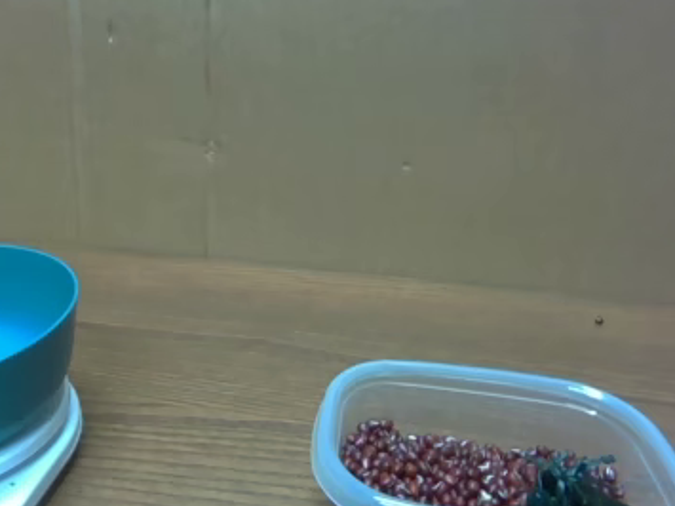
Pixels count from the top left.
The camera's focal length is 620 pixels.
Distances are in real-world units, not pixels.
A straight line from the spot at pixel (603, 305) to the spot at pixel (438, 318) would be 0.16 meters long.
The z-distance from the camera to the spot at pixel (438, 318) is 0.56 meters.
The estimated depth of the spot at pixel (94, 0) from the camera is 0.56 meters.
The spot at pixel (366, 116) appears at a camera distance of 0.59 meters.
The distance from the spot at pixel (137, 295) to the spot at pixel (94, 0) is 0.28 meters.
Straight-line distance, the spot at pixel (651, 297) to the spot at pixel (99, 78): 0.56 meters.
The spot at pixel (603, 305) appears at a camera distance of 0.62 meters.
The range from the camera to the spot at pixel (99, 78) is 0.59 meters.
